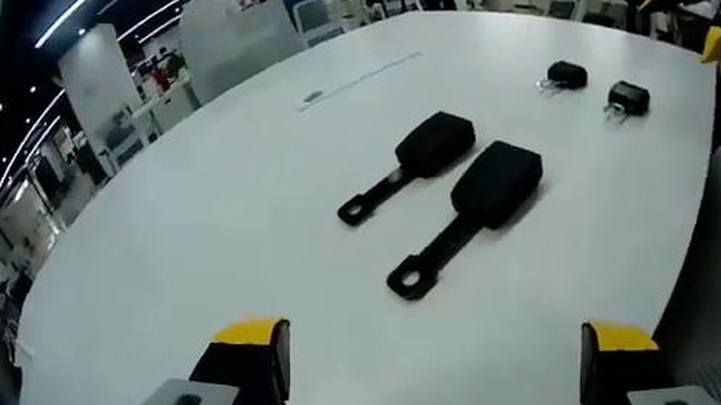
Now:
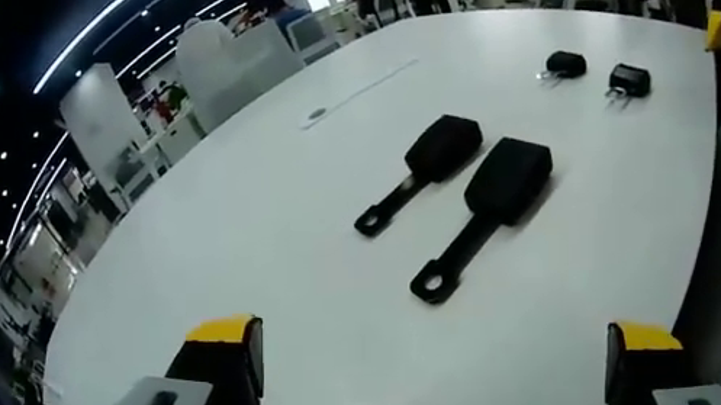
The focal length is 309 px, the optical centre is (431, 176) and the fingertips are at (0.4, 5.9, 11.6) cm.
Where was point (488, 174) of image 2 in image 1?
[476, 175]
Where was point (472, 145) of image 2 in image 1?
[464, 145]
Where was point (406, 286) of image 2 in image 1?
[383, 280]
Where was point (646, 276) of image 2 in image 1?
[627, 286]
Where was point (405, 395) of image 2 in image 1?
[378, 388]
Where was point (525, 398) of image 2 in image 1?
[498, 398]
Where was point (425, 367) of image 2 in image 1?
[399, 362]
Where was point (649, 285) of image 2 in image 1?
[629, 295]
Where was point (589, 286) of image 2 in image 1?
[569, 293]
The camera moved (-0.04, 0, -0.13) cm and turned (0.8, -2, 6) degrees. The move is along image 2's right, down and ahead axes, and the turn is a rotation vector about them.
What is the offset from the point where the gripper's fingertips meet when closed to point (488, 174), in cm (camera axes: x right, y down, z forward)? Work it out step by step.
In image 1: (476, 175)
Lens distortion: small
Without the rotation = (476, 175) rotated by (-0.8, 2, -6) degrees = (487, 174)
Parallax in x = 487 - 488 = -1 px, too small to triangulate
Depth ≈ 24.0 cm
Right of the camera = (x - centre x) · depth / focal length = (488 - 431) · 24.0 / 309 = 4.4 cm
Down from the camera = (y - centre y) · depth / focal length = (174 - 176) · 24.0 / 309 = -0.2 cm
From the fingertips = (right, down, depth) - fingertips = (4.4, -0.2, 24.0) - (0.4, 5.9, 11.6) = (4.0, -6.1, 12.4) cm
Between the fingers? no
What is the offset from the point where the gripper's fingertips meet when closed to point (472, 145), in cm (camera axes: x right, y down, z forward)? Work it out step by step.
In image 1: (464, 145)
Lens distortion: small
Without the rotation = (464, 145) rotated by (-0.8, 2, -6) degrees = (472, 145)
Parallax in x = 472 - 472 = 0 px, too small to triangulate
Depth ≈ 30.7 cm
Right of the camera = (x - centre x) · depth / focal length = (472 - 431) · 30.7 / 309 = 4.1 cm
Down from the camera = (y - centre y) · depth / focal length = (145 - 176) · 30.7 / 309 = -3.1 cm
From the fingertips = (right, down, depth) - fingertips = (4.1, -3.1, 30.7) - (0.4, 5.9, 11.6) = (3.7, -9.0, 19.1) cm
Between the fingers? no
